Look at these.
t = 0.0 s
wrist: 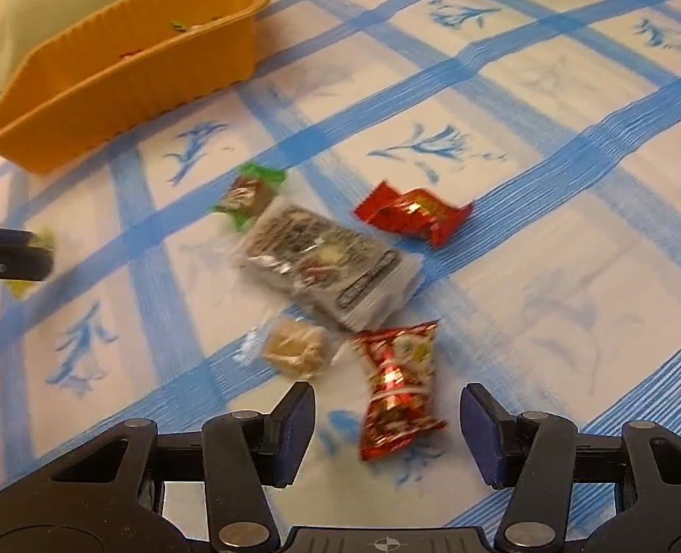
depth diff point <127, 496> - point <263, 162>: -0.23 m
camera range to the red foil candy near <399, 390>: 0.17 m
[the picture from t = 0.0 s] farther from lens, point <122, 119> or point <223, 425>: point <122, 119>
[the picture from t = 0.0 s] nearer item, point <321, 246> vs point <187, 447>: point <187, 447>
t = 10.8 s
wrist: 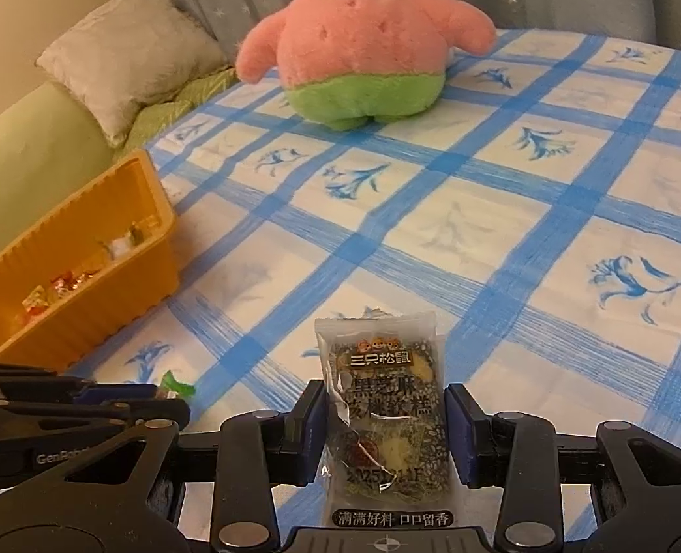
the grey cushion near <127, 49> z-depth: 1.17 m
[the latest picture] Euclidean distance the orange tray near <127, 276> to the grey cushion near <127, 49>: 1.12 m
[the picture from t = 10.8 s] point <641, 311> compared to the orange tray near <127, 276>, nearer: point <641, 311>
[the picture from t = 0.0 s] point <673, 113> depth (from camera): 0.23 m
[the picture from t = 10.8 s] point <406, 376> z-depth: 0.14 m
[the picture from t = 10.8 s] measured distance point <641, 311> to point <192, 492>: 0.27 m
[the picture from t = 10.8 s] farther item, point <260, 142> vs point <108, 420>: point <260, 142>
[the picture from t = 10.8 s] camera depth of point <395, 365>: 0.14 m
